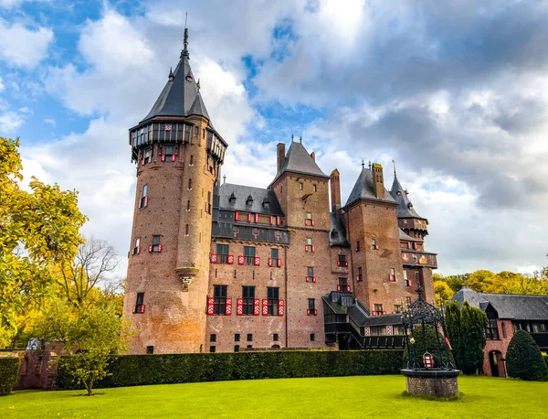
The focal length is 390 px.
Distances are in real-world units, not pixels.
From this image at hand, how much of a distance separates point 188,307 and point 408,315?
17187mm

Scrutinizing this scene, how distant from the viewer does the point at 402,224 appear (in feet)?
168

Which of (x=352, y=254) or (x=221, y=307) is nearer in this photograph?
(x=221, y=307)

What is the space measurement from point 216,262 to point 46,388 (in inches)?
656

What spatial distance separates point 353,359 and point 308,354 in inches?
133

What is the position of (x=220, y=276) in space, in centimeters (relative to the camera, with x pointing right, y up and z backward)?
(-483, -607, -3534)

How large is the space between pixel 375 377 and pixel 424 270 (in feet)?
72.7

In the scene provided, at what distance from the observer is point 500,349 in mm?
27750

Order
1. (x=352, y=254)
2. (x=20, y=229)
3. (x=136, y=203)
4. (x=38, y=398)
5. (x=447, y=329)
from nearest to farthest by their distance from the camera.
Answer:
(x=20, y=229), (x=38, y=398), (x=447, y=329), (x=136, y=203), (x=352, y=254)

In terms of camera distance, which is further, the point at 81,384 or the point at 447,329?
the point at 447,329

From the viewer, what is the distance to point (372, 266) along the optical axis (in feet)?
129

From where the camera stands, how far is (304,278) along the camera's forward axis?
38.6 meters

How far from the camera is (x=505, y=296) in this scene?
103 feet

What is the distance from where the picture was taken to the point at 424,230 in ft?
169

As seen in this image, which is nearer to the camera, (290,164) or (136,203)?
(136,203)

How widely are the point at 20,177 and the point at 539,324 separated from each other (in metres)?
35.1

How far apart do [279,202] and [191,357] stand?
69.7 ft

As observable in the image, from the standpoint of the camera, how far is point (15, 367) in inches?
817

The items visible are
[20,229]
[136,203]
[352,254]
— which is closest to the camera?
[20,229]

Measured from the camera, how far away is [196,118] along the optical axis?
111 feet

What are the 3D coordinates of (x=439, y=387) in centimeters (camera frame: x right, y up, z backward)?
(649, -696, -1530)

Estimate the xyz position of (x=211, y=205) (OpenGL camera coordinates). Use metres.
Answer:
(-5.64, 0.37, -35.22)

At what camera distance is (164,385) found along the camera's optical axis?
2186 centimetres
